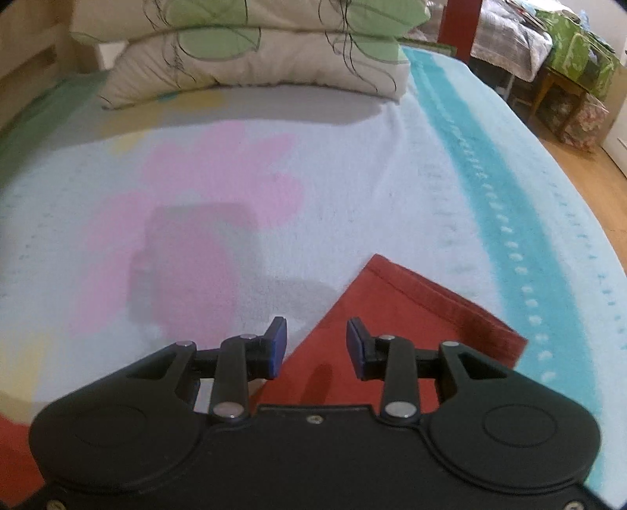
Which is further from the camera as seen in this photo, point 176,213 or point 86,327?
point 176,213

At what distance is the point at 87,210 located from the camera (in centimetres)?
26.3

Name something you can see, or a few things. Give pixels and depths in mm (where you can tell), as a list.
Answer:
- wooden floor (579, 165)
- bed (392, 188): 287 mm

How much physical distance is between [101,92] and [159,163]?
0.317 metres

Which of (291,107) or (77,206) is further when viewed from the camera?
(291,107)

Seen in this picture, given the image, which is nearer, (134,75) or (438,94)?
(134,75)

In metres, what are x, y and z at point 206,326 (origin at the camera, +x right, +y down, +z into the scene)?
(-0.080, 0.048, 0.198)

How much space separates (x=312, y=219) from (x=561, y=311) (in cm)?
25.8

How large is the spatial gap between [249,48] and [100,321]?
402mm

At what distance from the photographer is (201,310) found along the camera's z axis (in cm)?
20.4

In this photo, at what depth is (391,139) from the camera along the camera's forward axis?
1.120ft

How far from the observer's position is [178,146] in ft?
1.074

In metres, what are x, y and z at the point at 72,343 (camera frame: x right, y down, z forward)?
(-0.207, 0.071, 0.177)

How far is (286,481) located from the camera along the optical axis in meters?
0.039

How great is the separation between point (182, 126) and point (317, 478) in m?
0.434

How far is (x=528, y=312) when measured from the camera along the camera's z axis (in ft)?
0.684

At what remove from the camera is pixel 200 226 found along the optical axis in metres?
0.250

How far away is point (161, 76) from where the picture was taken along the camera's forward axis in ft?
1.220
